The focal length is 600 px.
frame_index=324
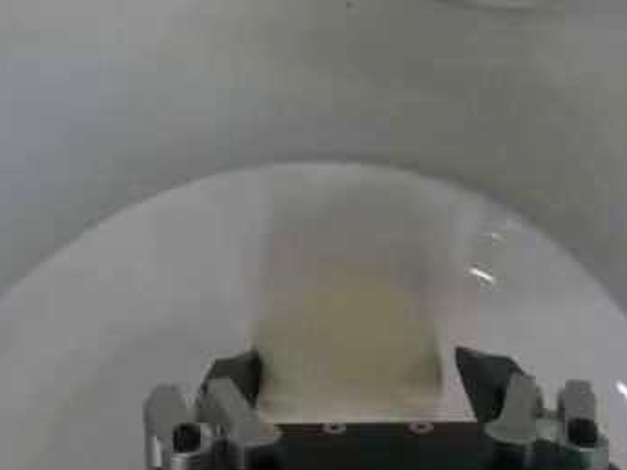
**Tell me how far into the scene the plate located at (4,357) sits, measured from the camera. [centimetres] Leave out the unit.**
20.9

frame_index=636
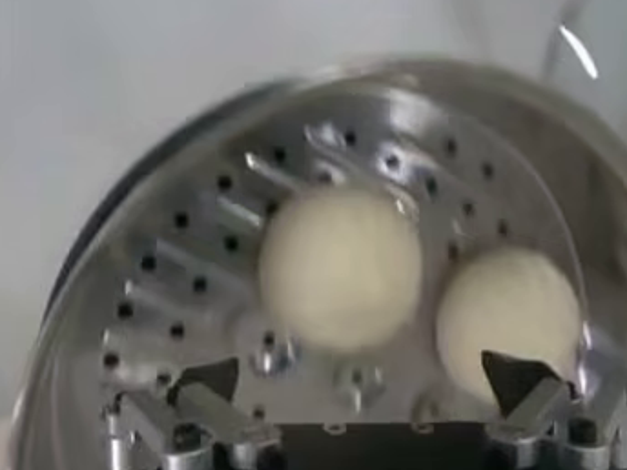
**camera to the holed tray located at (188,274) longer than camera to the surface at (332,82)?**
Yes.

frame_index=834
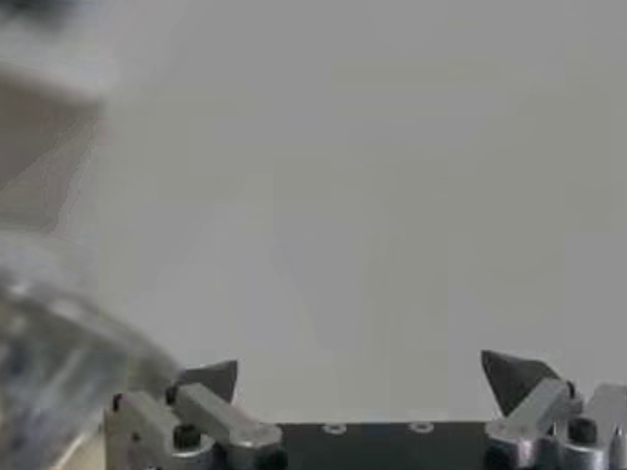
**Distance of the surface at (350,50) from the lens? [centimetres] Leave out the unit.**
65.7

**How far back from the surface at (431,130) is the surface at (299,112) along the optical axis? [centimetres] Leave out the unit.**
10.2

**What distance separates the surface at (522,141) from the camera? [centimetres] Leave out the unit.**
52.7

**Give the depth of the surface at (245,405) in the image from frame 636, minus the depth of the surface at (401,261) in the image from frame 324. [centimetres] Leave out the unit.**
5.5

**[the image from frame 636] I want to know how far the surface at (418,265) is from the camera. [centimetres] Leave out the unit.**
26.6

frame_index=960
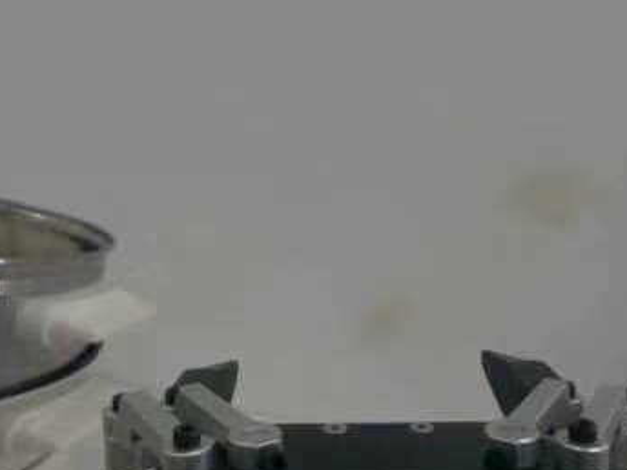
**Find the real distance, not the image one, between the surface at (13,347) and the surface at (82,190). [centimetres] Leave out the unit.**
43.6

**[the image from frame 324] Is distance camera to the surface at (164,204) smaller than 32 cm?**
Yes.

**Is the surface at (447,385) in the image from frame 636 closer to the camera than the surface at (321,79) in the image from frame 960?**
Yes.

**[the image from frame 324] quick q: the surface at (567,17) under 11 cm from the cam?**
No.

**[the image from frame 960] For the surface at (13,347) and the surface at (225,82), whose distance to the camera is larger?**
surface at (225,82)

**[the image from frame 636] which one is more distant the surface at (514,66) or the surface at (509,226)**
surface at (514,66)

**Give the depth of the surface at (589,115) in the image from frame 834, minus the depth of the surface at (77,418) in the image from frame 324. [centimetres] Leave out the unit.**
27.4

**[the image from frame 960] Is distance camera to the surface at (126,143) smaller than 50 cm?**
No.

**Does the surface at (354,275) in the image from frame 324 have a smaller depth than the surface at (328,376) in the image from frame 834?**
Yes.

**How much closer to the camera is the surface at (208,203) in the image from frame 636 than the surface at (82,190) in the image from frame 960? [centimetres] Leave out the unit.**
45.8

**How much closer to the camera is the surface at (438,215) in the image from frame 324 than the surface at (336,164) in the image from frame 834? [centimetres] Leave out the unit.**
40.8

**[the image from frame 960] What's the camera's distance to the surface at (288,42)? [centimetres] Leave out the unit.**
69.9

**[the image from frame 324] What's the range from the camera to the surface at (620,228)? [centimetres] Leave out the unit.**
26.9

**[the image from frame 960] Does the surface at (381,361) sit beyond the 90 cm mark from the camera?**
No.

